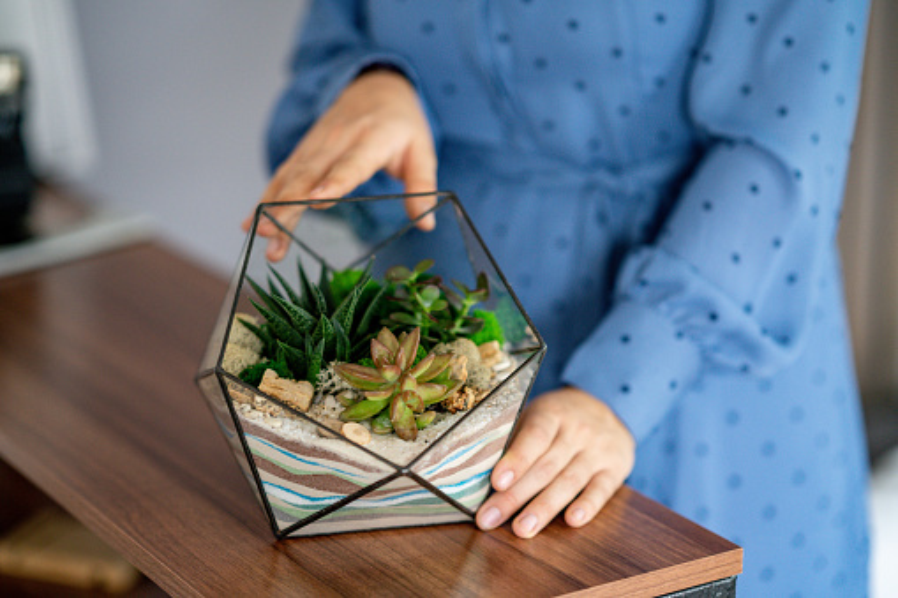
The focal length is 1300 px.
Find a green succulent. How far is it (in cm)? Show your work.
Position in the image: (314, 320)
Edge pixels: (240, 374), (385, 291)
Apparent size = √((385 - 240)² + (374 - 291)²) = 167 px
Actual size ≈ 9.7 cm
Depth = focal length × actual size / apparent size = 1300 × 9.7 / 167 = 75.5 cm
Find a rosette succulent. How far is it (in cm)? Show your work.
Position in the image: (397, 385)
Edge pixels: (341, 415), (450, 357)
Apparent size = √((450 - 341)² + (415 - 357)²) = 123 px
Actual size ≈ 6.8 cm
Depth = focal length × actual size / apparent size = 1300 × 6.8 / 123 = 71.9 cm
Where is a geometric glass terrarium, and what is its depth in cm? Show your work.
Position in the image: (323, 443)
Edge pixels: (309, 535), (440, 193)
Apparent size = √((440 - 309)² + (535 - 193)²) = 366 px
Actual size ≈ 21.0 cm
Depth = focal length × actual size / apparent size = 1300 × 21.0 / 366 = 74.6 cm
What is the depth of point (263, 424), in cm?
72.0
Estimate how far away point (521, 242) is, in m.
1.038
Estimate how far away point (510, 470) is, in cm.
78.5
